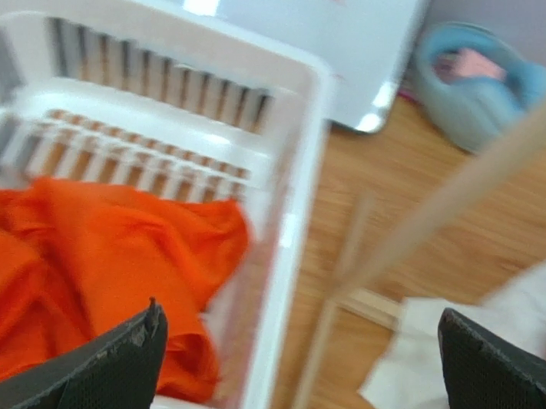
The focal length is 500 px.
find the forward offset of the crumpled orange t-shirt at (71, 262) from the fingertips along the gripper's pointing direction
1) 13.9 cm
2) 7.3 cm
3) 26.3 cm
1) 13.9 cm
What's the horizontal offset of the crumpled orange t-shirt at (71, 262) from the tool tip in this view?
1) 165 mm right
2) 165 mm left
2) 165 mm left
